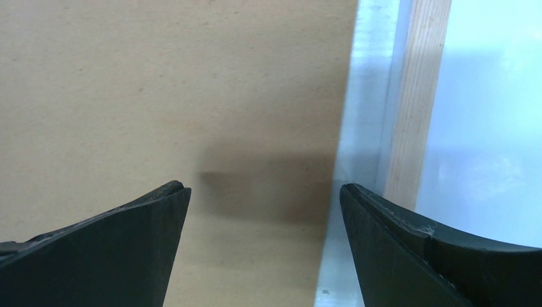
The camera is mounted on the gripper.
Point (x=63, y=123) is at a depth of 17.8 cm.
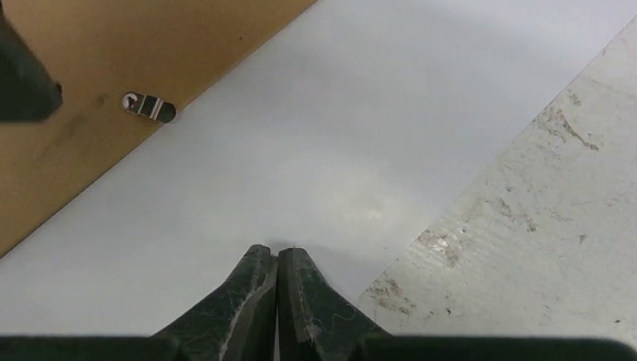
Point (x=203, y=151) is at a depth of 16.3 cm.
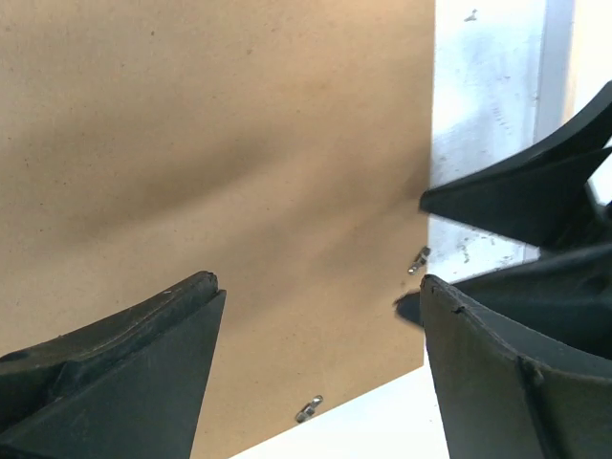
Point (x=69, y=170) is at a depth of 17.9 cm.
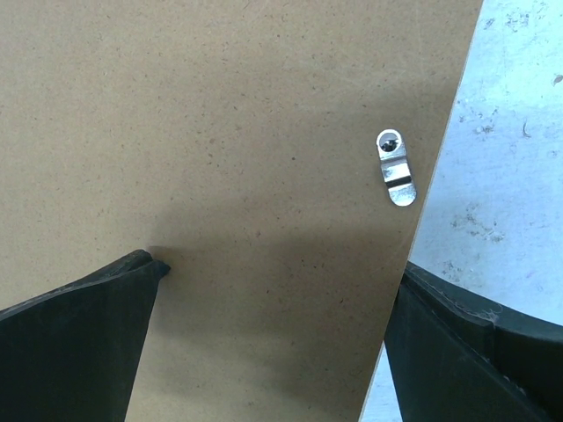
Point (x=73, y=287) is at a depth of 9.3 cm.
